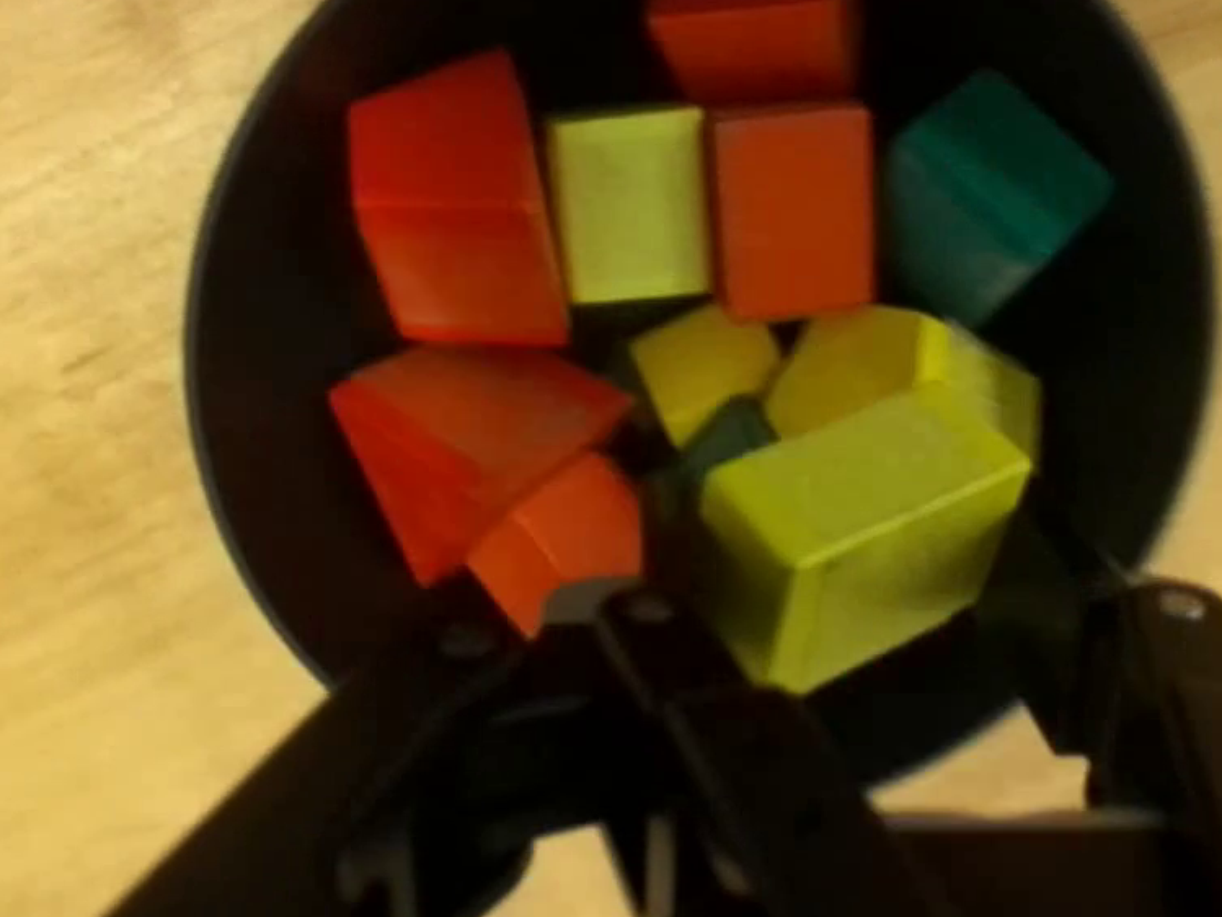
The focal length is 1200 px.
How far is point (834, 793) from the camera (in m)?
0.090
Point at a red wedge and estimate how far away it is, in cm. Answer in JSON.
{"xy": [465, 429], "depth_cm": 21.9}
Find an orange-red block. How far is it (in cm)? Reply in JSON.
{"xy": [571, 529], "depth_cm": 21.5}
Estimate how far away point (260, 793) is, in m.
0.095
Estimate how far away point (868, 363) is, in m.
0.212
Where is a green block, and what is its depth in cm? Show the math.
Location: (996, 193)
Edges: (899, 273), (1053, 119)
Span in pixels = √((1053 − 899)² + (273 − 119)²) = 218 px
True span ≈ 3.7 cm
Depth = focal length × true span ÷ span in pixels = 1200 × 3.7 ÷ 218 = 20.4 cm
